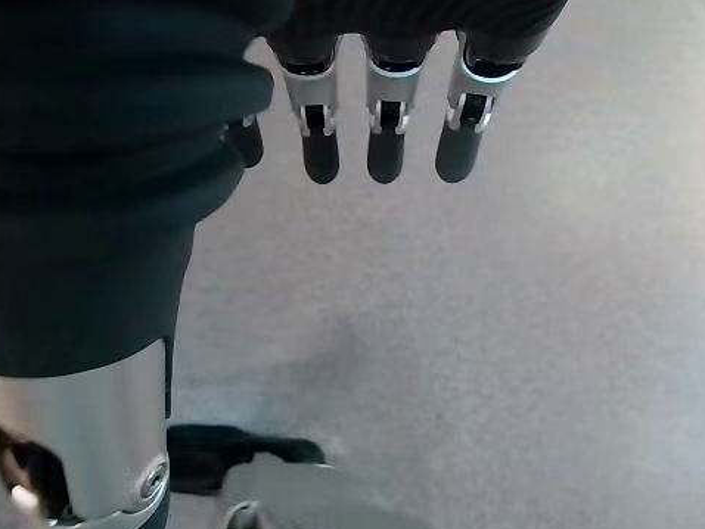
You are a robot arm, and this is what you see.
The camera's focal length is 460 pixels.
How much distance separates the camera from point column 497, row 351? 57.9 cm.
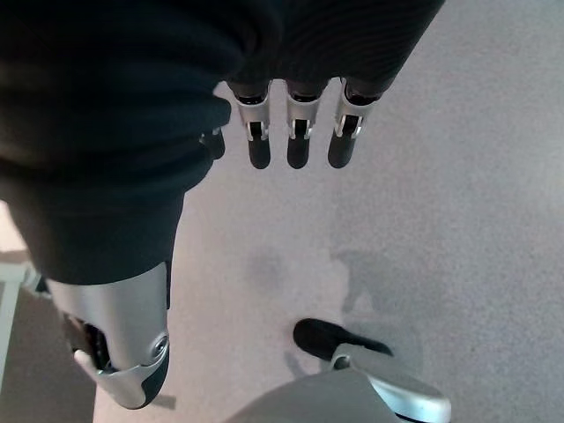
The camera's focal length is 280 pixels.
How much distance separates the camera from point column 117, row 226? 7.4 cm.
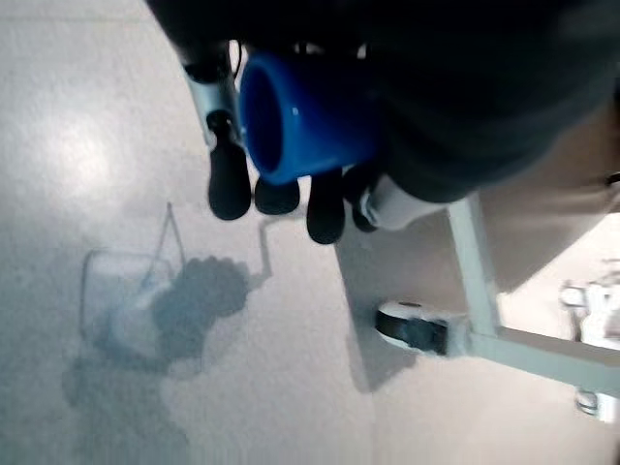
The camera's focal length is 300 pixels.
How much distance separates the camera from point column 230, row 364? 41.4 cm.
